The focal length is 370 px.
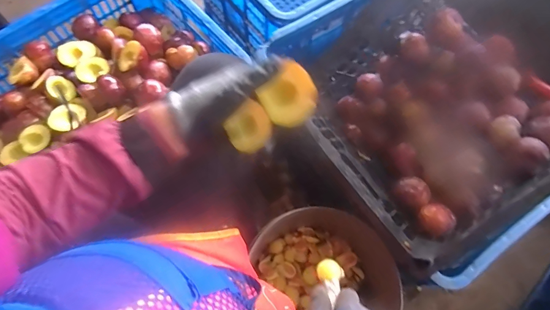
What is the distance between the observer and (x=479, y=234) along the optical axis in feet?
1.95

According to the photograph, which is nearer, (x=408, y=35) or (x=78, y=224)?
(x=78, y=224)

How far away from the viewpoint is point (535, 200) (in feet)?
1.94

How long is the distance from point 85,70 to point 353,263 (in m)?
0.62

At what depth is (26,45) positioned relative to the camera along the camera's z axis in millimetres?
698

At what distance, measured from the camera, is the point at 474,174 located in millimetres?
576

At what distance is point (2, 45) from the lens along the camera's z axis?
66.2cm

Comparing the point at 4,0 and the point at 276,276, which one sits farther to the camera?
the point at 4,0

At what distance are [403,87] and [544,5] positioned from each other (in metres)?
0.28

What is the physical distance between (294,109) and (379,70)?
1.187 ft

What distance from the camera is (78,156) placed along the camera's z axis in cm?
34.8

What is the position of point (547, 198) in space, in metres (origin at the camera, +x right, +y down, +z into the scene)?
(0.438, 0.070, 0.588)

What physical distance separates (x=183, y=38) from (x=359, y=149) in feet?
1.39

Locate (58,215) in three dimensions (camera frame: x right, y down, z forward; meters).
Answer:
(-0.202, 0.057, 0.347)

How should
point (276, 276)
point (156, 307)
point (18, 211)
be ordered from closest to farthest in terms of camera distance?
1. point (156, 307)
2. point (18, 211)
3. point (276, 276)

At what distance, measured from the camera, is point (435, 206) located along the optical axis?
60.5cm

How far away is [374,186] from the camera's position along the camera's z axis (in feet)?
2.05

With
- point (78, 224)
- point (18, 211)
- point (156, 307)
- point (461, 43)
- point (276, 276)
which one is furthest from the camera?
point (276, 276)

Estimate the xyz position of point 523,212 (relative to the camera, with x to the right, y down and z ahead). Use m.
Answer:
(0.400, 0.092, 0.590)

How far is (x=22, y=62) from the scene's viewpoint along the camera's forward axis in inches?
26.06

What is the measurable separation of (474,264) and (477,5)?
0.48m

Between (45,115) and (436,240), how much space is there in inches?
26.60

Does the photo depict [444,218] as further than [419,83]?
No
